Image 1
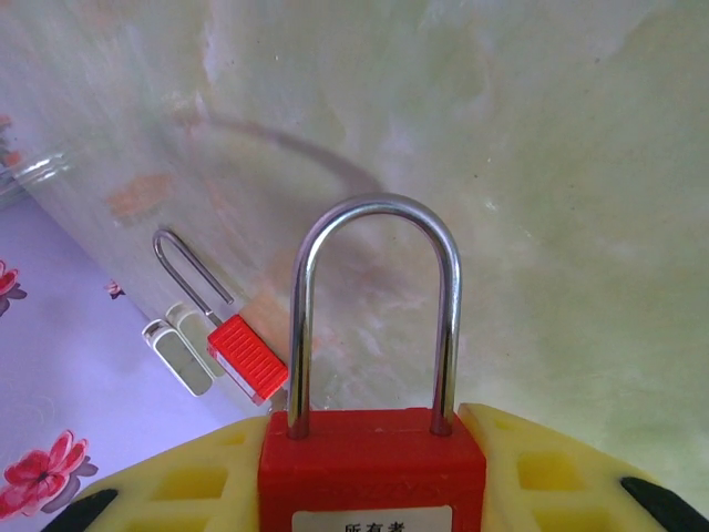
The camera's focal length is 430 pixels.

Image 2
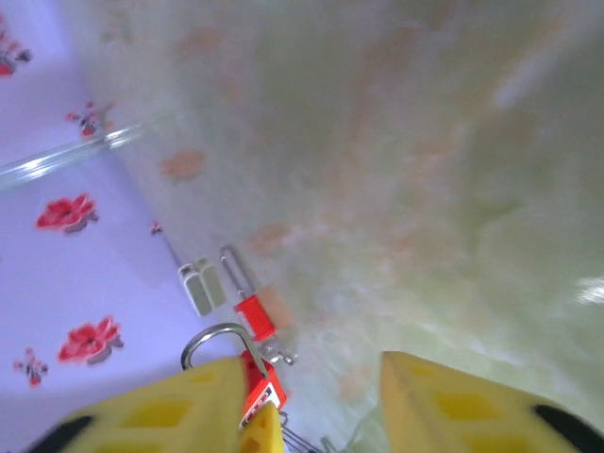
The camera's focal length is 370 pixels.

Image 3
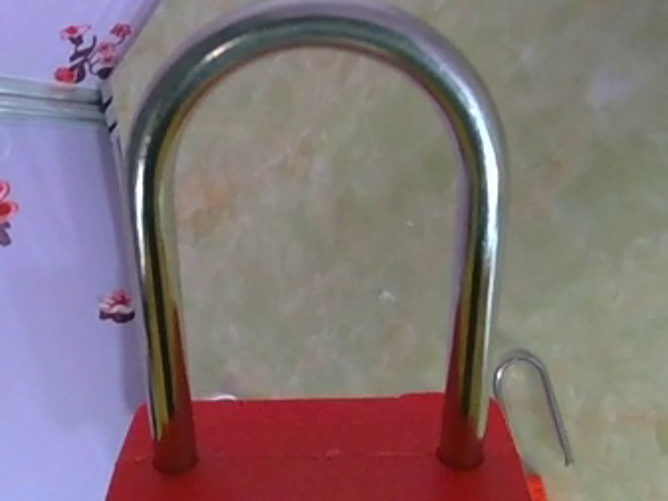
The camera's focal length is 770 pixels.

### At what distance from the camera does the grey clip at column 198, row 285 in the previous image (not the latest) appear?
62.2 cm

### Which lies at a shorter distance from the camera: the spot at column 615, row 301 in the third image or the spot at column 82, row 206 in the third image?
the spot at column 615, row 301 in the third image

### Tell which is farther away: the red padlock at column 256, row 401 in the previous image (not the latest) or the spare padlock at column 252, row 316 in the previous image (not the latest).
the spare padlock

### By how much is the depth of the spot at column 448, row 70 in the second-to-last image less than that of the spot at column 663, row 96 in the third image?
23.0 cm

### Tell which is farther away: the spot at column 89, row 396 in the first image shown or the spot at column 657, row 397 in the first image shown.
the spot at column 89, row 396 in the first image shown

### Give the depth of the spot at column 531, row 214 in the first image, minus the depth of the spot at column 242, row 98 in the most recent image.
-51.9 cm

